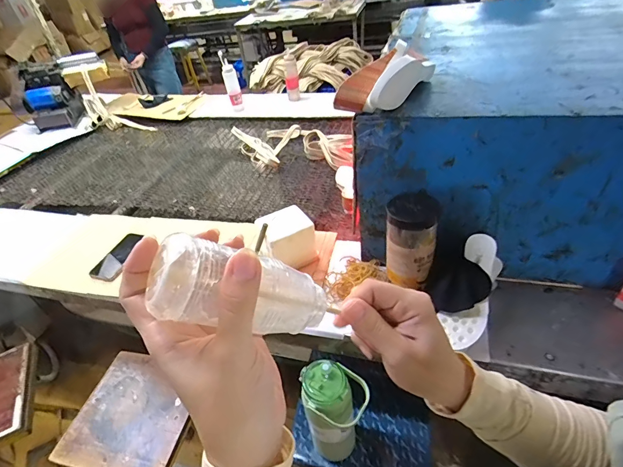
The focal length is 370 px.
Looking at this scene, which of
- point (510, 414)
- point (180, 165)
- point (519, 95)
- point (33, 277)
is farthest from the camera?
point (180, 165)

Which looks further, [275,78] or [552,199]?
[275,78]

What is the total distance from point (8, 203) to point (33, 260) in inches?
20.42

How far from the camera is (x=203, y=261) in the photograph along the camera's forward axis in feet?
0.648

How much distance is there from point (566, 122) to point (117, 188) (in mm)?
1323

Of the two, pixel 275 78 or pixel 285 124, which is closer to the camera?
pixel 285 124

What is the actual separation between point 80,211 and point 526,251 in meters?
1.252

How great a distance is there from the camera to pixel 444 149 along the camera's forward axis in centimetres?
64.1

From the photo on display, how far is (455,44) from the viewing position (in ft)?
3.019

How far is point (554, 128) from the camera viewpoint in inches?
22.65

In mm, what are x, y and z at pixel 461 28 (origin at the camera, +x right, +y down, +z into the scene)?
(403, -554, 1003)

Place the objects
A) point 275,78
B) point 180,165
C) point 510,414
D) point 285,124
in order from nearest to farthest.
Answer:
point 510,414 → point 180,165 → point 285,124 → point 275,78

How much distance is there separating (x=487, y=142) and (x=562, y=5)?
913mm

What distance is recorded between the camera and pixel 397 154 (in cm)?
66.7

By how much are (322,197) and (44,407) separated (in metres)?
1.236

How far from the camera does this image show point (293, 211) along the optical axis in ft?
2.748

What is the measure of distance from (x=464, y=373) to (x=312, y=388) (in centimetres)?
45.2

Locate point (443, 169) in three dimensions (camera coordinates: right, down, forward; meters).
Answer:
(0.236, -0.115, 0.668)

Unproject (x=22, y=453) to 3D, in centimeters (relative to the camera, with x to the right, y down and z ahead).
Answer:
(-106.8, 81.3, 133.2)

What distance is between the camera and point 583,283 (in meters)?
0.743

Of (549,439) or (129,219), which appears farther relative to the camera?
(129,219)

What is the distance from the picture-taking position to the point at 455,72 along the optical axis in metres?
0.755

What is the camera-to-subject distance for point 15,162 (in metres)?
1.532
